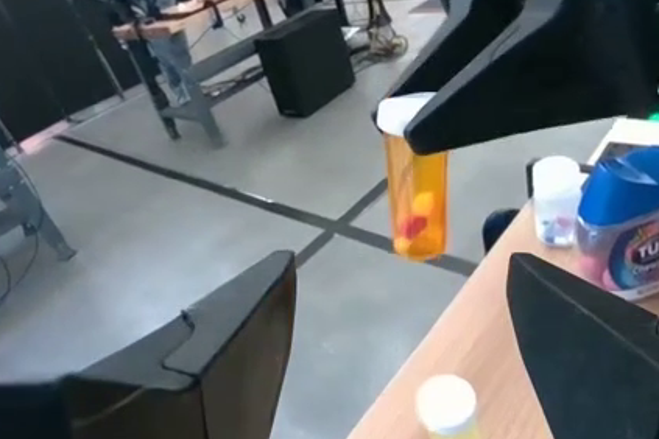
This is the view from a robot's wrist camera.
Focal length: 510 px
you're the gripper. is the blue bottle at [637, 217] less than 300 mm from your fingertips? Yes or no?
Yes
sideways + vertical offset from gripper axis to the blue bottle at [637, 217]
142 mm right, 56 mm down
